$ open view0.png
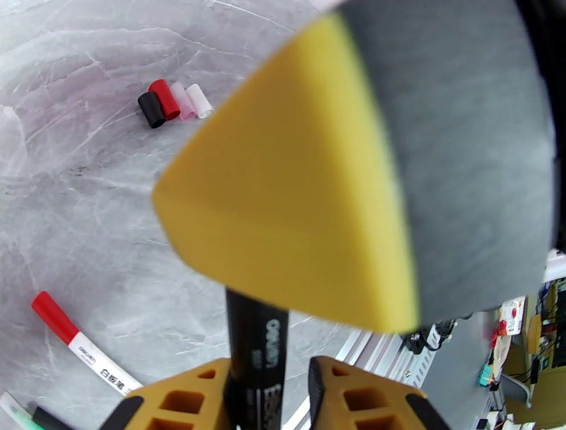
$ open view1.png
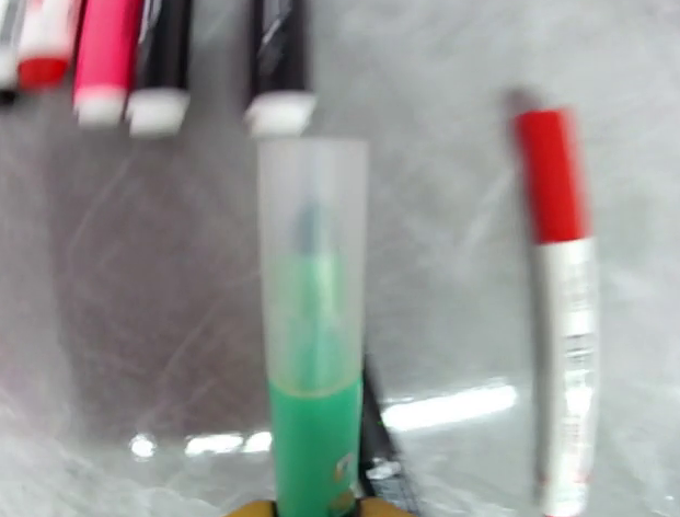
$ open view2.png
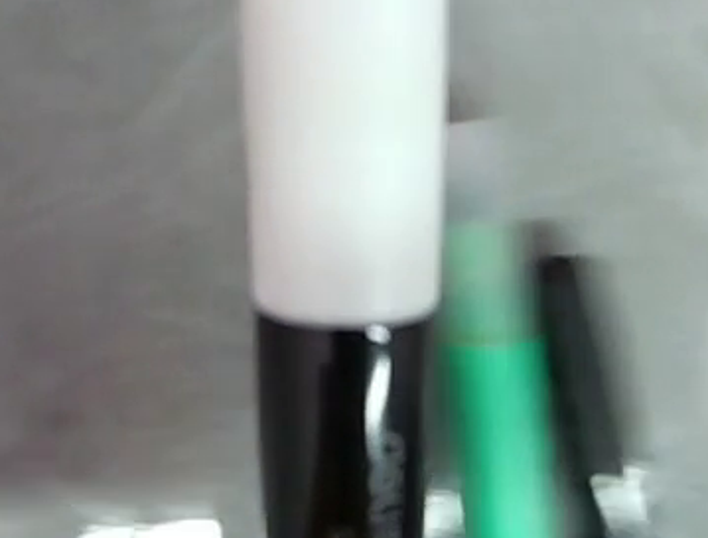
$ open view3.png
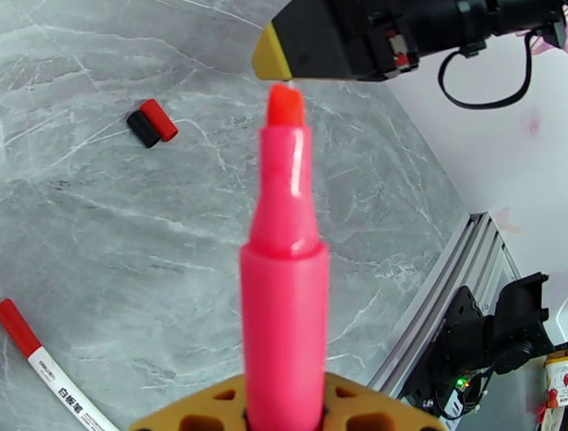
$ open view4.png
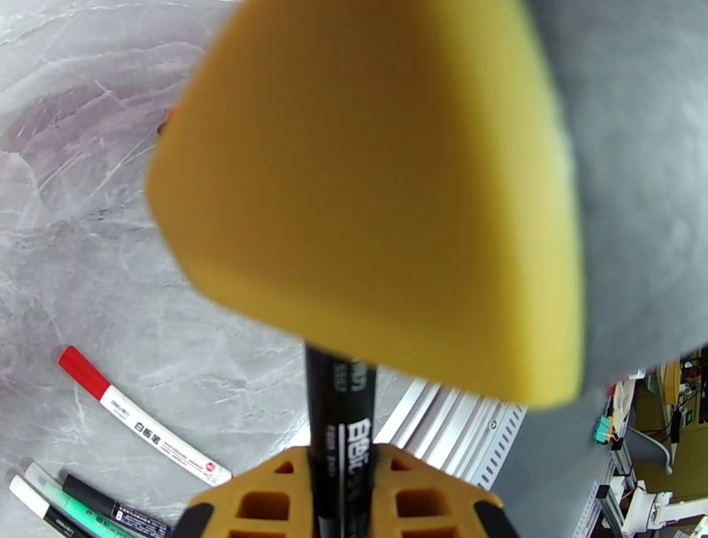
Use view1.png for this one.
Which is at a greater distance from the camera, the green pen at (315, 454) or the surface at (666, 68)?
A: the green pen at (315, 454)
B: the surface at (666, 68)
B
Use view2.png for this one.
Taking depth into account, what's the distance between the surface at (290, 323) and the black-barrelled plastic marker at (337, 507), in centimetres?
1.5cm
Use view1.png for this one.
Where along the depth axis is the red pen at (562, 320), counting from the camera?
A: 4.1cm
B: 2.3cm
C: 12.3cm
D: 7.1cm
C
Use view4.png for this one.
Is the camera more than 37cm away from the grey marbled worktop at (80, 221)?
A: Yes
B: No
B
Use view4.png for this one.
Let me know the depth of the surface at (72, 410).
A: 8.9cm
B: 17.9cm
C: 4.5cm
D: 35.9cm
B
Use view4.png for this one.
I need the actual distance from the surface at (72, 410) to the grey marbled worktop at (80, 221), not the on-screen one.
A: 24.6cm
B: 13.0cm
B
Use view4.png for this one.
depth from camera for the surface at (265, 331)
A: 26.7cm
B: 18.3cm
A
